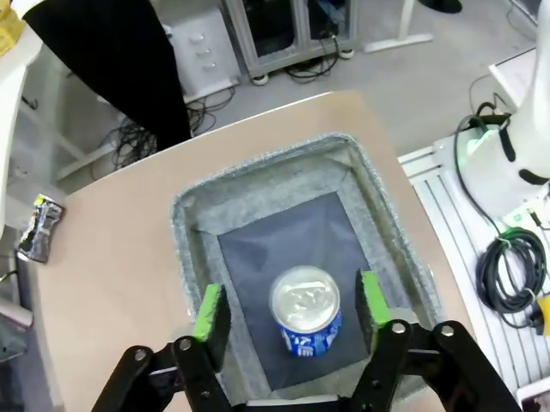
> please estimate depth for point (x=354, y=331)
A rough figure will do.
33 cm
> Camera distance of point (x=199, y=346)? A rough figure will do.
10 cm
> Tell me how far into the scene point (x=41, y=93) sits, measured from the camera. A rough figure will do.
131 cm
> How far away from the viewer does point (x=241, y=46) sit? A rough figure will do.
137 cm
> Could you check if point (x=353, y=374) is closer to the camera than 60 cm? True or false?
true
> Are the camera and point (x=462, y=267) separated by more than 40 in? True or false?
false
